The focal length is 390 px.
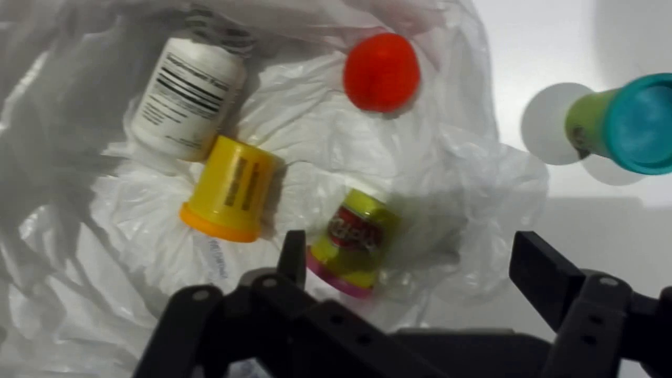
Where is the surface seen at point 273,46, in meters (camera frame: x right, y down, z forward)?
(-0.040, -0.091, 0.243)

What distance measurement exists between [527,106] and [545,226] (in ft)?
0.271

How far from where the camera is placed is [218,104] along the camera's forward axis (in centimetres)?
22.0

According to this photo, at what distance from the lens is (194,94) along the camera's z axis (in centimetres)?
21.1

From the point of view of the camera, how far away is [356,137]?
251 millimetres

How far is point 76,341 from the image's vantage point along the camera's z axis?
9.22 inches

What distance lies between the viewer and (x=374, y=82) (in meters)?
0.214

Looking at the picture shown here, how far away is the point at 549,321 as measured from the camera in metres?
0.133

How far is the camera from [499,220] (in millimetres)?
213

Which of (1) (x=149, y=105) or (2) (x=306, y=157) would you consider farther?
(2) (x=306, y=157)

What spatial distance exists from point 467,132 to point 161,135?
16.4 cm

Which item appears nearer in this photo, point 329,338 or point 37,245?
point 329,338

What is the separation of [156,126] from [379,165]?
0.135 m

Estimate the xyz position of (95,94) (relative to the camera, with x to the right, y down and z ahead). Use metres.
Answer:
(-0.153, -0.061, 0.244)

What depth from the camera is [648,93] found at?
20.1 cm

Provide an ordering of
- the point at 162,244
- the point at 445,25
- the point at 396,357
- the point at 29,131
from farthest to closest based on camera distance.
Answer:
the point at 162,244, the point at 29,131, the point at 445,25, the point at 396,357

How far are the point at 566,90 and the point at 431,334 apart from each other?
0.709 feet

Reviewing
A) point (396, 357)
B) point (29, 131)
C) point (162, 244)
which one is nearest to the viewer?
point (396, 357)

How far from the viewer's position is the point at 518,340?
3.68 inches

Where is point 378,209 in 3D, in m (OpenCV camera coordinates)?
(0.024, 0.011, 0.230)

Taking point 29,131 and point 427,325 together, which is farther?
point 427,325

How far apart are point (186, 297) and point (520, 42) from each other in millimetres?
239

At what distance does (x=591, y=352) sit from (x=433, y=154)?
170 mm
